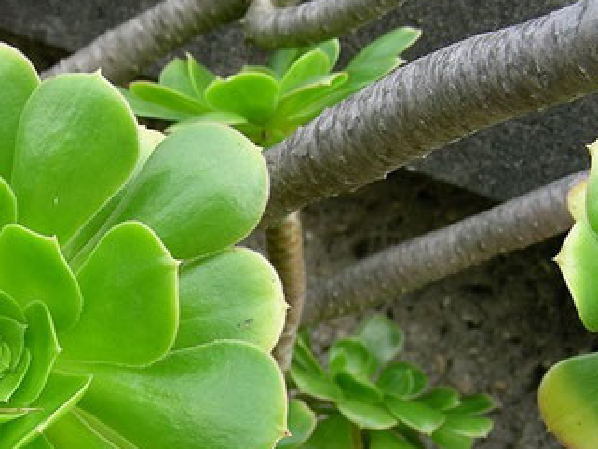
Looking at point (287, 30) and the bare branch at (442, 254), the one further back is the bare branch at (442, 254).
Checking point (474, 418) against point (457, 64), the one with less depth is point (457, 64).
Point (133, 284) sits 0.388 m from the camera.
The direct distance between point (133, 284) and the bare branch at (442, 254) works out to 0.254 m.
